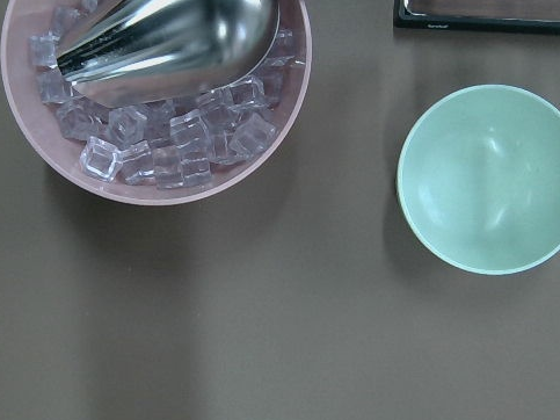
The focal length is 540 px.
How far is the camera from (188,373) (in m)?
0.423

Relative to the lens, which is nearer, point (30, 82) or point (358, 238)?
point (30, 82)

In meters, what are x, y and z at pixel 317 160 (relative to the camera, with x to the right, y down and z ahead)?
(0.030, -0.040, 0.438)

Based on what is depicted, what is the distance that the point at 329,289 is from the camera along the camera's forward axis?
17.04 inches

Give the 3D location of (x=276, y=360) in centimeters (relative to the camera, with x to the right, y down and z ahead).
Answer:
(-0.3, 12.0, 42.8)

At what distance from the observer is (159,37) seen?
33.1cm

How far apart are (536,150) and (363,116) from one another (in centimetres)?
13.2

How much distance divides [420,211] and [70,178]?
0.851ft

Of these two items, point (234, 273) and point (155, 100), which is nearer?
point (155, 100)

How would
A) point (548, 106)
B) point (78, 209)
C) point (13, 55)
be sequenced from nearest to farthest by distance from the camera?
point (13, 55), point (548, 106), point (78, 209)

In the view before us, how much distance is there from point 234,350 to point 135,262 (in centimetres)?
10.7

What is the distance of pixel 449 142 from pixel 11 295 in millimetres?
371

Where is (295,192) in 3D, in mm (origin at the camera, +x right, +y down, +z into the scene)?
(12, -15, 436)

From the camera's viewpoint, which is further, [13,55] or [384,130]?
[384,130]

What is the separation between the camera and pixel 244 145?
1.217 ft

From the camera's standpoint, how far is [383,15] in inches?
17.60

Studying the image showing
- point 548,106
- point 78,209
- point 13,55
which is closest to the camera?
point 13,55

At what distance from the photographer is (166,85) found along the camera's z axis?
0.349 metres

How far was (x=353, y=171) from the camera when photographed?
439 mm

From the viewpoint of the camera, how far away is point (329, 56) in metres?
0.443

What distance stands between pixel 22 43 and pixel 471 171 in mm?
344

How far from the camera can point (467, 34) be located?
1.476 feet

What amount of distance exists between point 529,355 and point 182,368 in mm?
277
